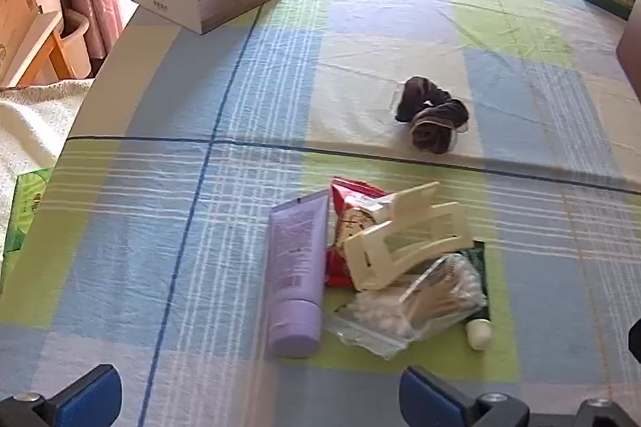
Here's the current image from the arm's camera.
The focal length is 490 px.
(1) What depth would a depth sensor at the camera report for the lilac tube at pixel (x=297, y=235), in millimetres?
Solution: 292mm
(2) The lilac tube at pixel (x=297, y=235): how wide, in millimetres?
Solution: 34mm
